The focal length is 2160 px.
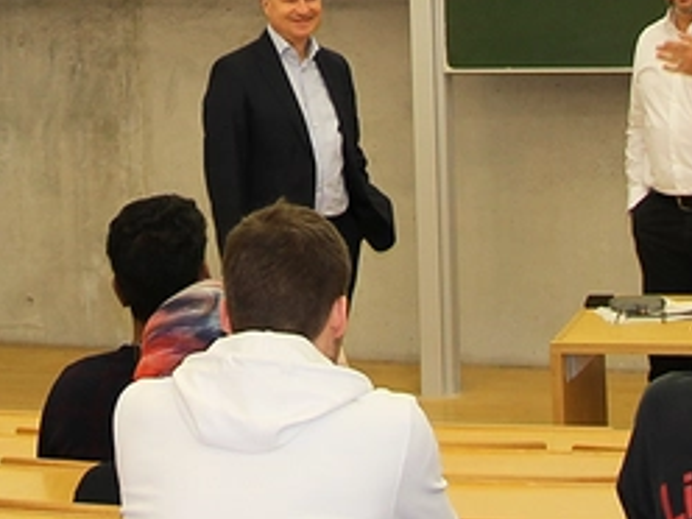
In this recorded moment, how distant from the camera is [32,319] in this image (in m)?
9.07

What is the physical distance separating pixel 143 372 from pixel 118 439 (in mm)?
838

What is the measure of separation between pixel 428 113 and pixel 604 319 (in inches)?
82.1

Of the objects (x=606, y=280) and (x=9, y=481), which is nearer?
(x=9, y=481)

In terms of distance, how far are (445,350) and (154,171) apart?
1584mm

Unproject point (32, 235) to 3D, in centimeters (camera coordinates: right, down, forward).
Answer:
(-131, -10, 901)

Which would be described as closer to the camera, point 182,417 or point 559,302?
point 182,417

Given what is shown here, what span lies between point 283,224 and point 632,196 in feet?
11.9

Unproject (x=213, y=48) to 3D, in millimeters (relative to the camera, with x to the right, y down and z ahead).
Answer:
(-530, -842, 8628)

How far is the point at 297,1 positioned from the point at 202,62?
2.09 m

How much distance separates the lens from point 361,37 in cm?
841

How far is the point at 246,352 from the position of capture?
10.0 feet

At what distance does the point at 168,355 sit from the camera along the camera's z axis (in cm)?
398

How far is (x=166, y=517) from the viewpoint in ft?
10.0

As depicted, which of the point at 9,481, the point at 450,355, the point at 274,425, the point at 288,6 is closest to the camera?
the point at 274,425

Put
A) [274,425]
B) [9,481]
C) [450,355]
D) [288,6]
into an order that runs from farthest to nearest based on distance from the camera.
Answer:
[450,355]
[288,6]
[9,481]
[274,425]

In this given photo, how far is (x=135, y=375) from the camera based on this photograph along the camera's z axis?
13.7ft

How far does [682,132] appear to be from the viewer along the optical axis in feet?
21.8

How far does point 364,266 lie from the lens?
867cm

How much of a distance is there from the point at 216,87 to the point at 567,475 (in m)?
2.53

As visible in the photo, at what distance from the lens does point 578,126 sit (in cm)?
823

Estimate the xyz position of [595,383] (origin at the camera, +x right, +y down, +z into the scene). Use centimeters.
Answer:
(72, 36, 628)

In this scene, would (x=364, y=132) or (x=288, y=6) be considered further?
(x=364, y=132)
